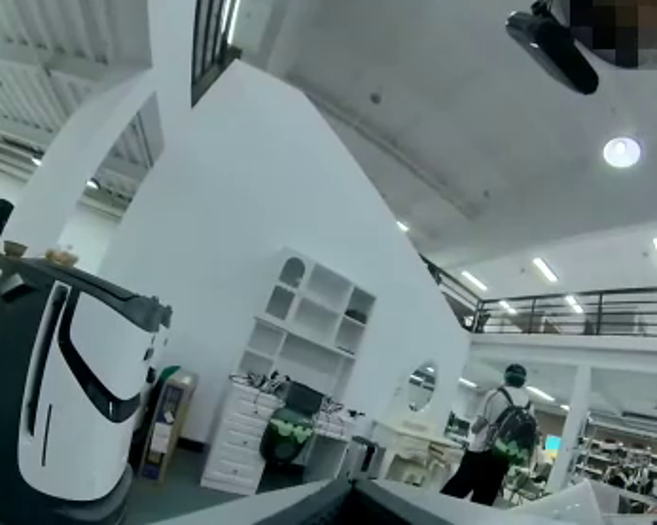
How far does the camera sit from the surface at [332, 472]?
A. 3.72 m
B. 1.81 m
B
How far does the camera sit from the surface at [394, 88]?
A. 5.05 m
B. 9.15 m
A
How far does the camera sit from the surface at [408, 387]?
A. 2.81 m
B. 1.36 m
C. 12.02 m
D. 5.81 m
A
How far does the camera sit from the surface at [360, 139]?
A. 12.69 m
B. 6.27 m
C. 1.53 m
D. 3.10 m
B
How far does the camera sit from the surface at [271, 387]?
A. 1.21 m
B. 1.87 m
B
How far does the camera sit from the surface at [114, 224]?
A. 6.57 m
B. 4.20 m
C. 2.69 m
B
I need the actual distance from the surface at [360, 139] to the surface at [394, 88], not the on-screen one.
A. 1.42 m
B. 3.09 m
A
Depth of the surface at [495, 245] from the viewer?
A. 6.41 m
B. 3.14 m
A
